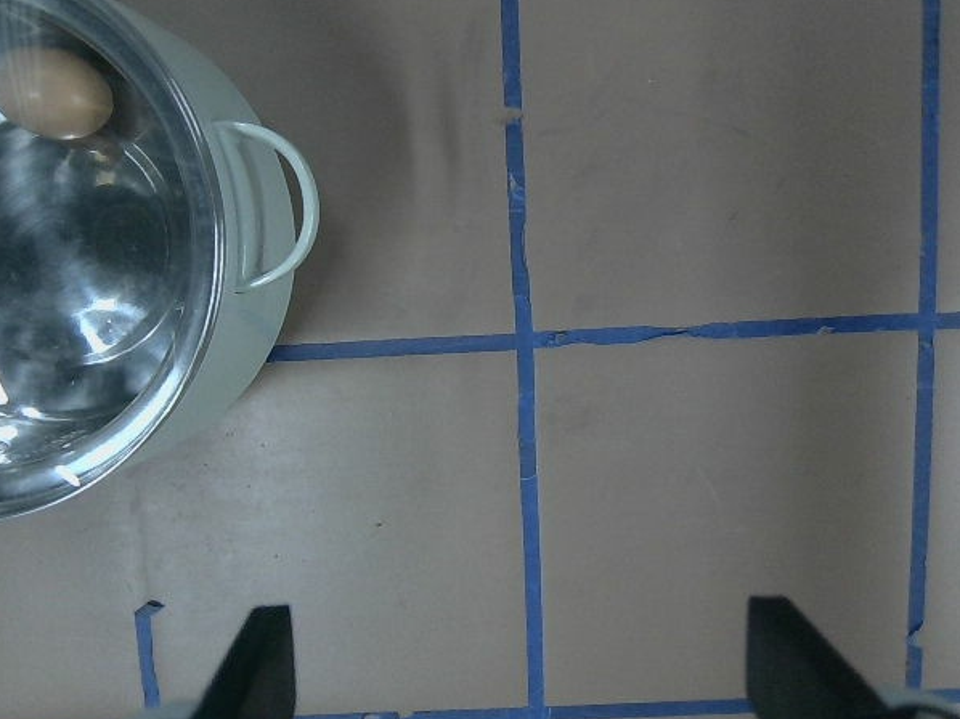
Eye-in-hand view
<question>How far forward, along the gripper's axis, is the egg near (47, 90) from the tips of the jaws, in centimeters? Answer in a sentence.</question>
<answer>The gripper's remaining advance to be level with the egg near (47, 90) is 21.8 centimeters.</answer>
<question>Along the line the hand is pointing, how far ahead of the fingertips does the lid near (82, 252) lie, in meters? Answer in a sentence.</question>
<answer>The remaining forward travel before the fingers are even with the lid near (82, 252) is 0.247 meters.</answer>
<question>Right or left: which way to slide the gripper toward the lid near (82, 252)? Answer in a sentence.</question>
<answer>To bring the tool in line with the lid near (82, 252), nudge it left.</answer>
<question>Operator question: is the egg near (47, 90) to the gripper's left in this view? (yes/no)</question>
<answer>yes</answer>
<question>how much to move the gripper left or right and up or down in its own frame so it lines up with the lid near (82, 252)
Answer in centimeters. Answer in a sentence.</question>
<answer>To center the lid near (82, 252) on the tool axis, the gripper moves 21.3 centimeters left and 8.2 centimeters up.</answer>
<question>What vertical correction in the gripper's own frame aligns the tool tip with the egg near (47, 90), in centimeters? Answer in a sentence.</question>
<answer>The up/down move of the end effector in its own frame that lines it up with the egg near (47, 90) is 15.9 centimeters up.</answer>
